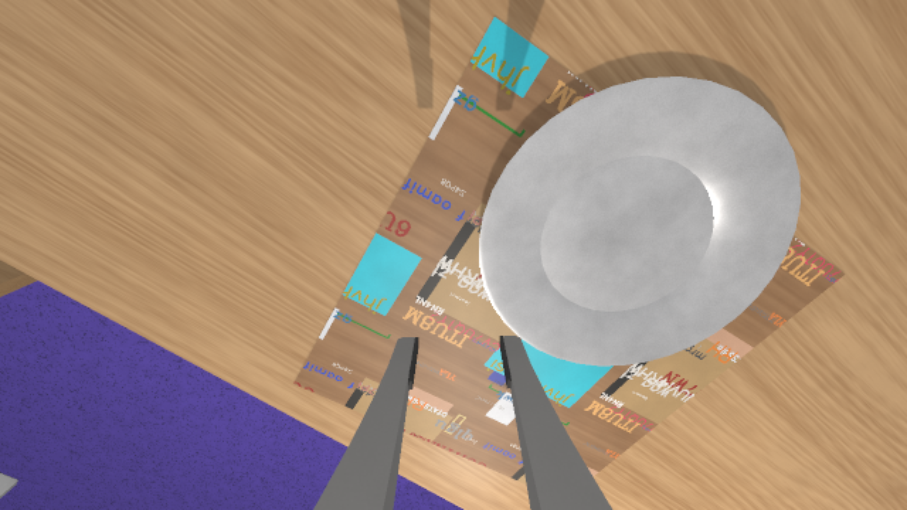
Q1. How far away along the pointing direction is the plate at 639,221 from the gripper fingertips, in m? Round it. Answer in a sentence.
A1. The forward offset of the plate at 639,221 from the gripper's fingertips along the approach axis is 0.10 meters.

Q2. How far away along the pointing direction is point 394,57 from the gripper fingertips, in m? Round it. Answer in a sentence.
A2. The forward offset of point 394,57 from the gripper's fingertips along the approach axis is 0.11 meters.

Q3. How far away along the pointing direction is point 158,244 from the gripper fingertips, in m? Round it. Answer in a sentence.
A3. The forward offset of point 158,244 from the gripper's fingertips along the approach axis is 0.12 meters.

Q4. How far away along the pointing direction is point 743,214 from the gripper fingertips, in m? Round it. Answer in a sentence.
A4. The forward offset of point 743,214 from the gripper's fingertips along the approach axis is 0.10 meters.

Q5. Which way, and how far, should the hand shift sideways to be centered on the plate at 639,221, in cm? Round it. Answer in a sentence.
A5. The left/right gap between the gripper fingers and the plate at 639,221 measures 12 centimeters right.

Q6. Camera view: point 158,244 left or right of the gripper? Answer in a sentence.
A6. Relative to the gripper, point 158,244 is on the left.

